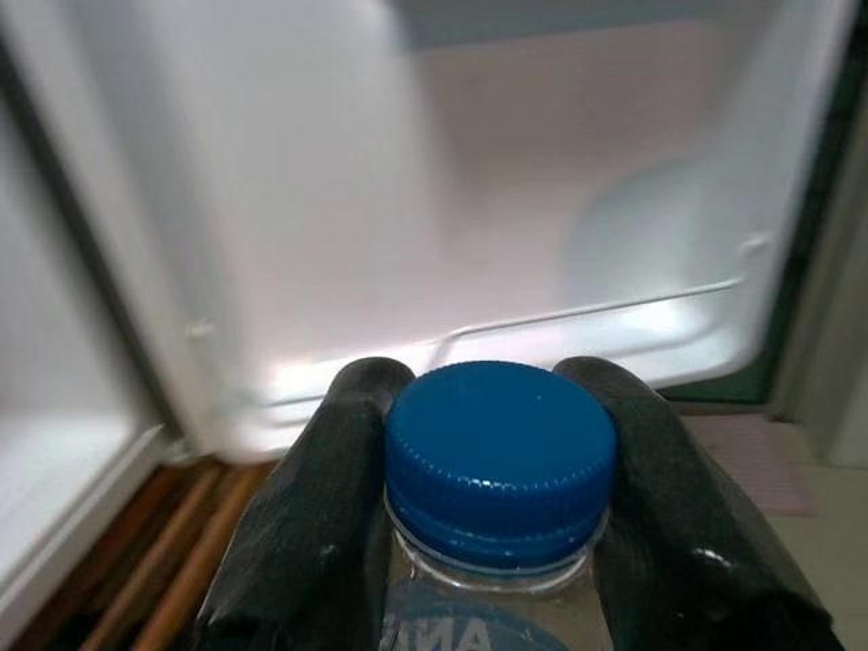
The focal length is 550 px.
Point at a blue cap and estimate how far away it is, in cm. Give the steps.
Location: (502, 446)
Endpoints: (387, 465), (613, 465)
Span in the image = 613 - 387 = 226 px
Physical span ~ 2.7 cm
Depth = focal length * physical span / span in the image = 550 * 2.7 / 226 = 6.6 cm
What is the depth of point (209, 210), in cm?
25.1
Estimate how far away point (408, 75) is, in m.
0.24
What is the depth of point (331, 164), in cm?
25.1
